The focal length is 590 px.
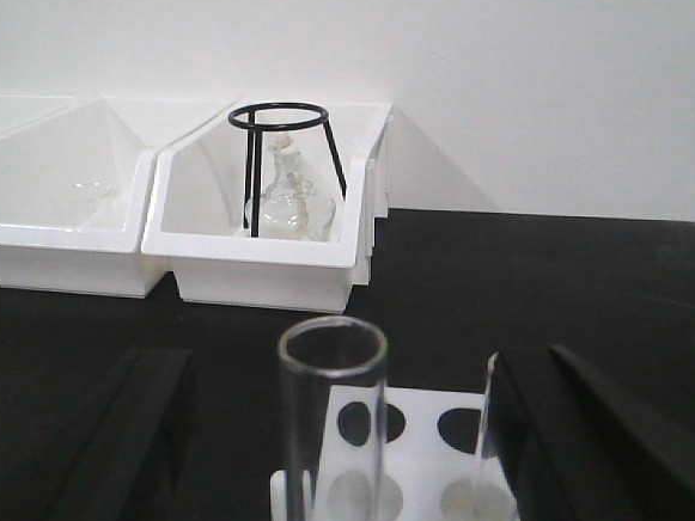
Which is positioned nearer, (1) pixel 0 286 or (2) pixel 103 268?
(2) pixel 103 268

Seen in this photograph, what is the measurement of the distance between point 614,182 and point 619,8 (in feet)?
0.524

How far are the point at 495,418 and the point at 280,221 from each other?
0.396 metres

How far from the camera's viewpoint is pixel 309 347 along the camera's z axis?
105 millimetres

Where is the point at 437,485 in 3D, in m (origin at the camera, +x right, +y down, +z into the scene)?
(0.027, 0.067, 0.183)

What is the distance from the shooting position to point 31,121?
532 millimetres

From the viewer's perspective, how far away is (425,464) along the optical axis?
190 mm

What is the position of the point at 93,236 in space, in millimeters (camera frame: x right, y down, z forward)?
(-182, -18, 428)

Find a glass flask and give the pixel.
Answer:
(290, 204)

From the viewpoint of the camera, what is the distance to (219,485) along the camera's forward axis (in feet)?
1.006

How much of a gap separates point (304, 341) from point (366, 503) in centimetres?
5.5

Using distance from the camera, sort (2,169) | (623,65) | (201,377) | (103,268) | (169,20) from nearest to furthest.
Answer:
1. (201,377)
2. (103,268)
3. (2,169)
4. (623,65)
5. (169,20)

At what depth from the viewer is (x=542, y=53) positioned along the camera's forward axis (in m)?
0.535

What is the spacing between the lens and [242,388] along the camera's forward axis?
0.371 metres

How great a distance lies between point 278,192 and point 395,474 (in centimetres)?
33.4

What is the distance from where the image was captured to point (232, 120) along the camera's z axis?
0.463 m

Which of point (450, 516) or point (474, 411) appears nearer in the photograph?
point (450, 516)

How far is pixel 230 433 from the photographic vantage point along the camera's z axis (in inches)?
13.32
